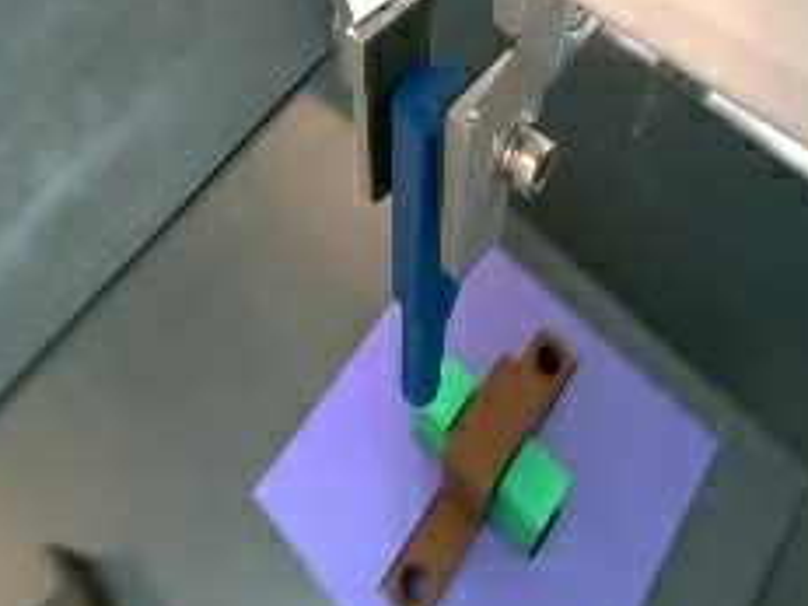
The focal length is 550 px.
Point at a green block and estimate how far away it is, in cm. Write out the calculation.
Location: (533, 492)
Opposite edges: (505, 535), (552, 457)
Apparent span = sqrt((552 - 505)^2 + (535 - 457)^2) = 91 px
Physical span: about 5.6 cm
Distance from the camera = focal length * physical span / apparent span = 550 * 5.6 / 91 = 33.8 cm
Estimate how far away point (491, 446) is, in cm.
30.2
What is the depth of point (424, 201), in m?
0.14
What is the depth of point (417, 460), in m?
0.38
